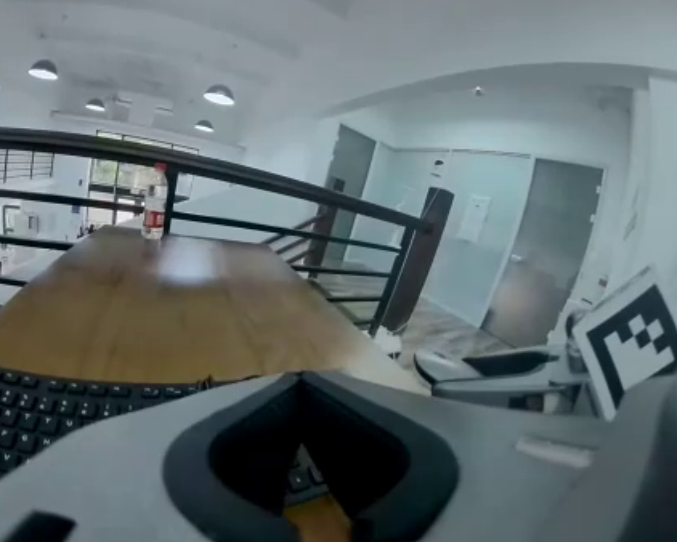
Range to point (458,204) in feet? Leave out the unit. 11.5
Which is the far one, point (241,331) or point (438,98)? point (438,98)
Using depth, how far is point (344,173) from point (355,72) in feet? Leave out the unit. 6.3
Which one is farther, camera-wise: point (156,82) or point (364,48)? point (156,82)
